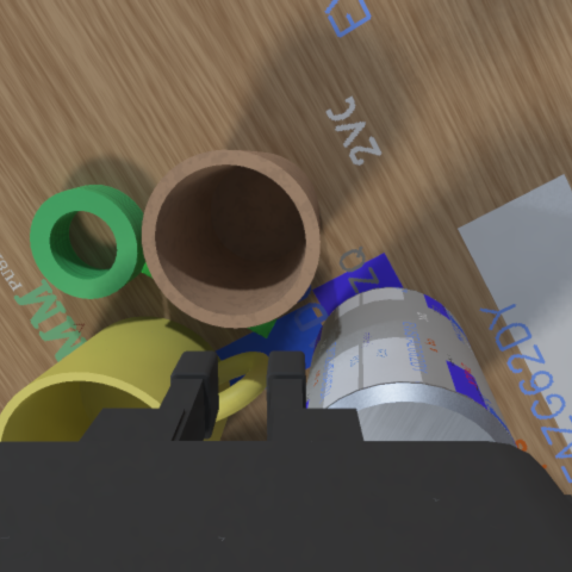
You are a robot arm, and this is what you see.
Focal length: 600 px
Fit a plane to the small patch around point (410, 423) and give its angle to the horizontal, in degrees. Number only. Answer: 0
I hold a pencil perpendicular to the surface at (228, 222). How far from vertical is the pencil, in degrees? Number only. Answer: 0
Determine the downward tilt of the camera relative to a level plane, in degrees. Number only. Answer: 72
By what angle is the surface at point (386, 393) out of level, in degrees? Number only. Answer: 45
